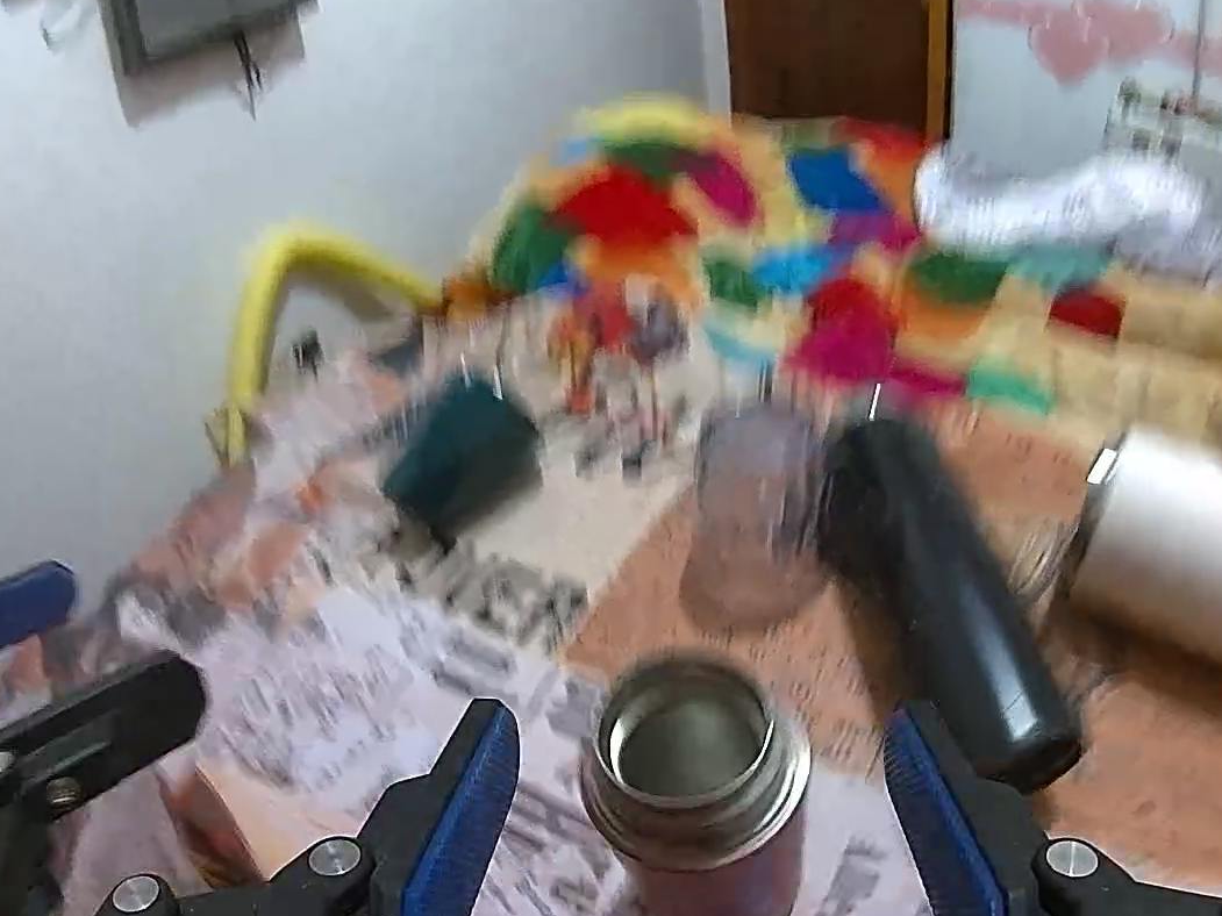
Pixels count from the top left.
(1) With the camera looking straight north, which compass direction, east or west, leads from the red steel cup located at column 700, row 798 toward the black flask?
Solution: East.
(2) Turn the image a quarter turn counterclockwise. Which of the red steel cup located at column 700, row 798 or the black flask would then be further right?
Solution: The red steel cup.
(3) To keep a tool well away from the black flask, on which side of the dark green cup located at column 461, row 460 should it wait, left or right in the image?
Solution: Left.
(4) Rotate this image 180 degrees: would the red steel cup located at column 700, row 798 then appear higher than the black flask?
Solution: Yes.
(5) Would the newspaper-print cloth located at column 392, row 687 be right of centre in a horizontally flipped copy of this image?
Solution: Yes.
